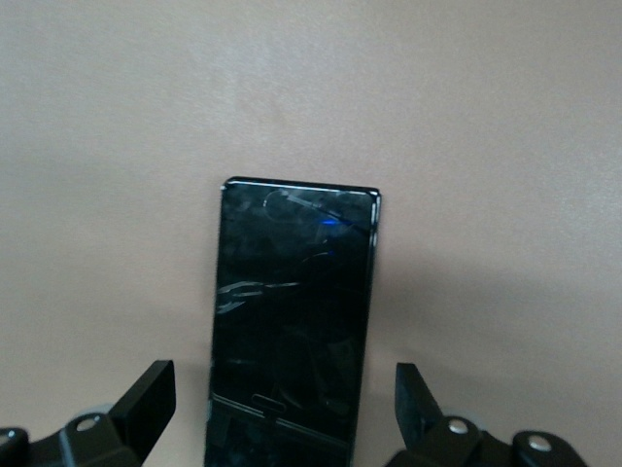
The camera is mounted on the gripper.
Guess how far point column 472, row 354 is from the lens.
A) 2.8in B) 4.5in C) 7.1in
C
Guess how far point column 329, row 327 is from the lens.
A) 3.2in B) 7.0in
B
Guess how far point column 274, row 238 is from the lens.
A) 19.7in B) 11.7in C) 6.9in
C
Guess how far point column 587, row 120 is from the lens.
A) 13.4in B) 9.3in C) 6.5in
C
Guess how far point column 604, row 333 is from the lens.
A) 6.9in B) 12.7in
A
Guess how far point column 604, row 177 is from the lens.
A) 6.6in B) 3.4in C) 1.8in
A
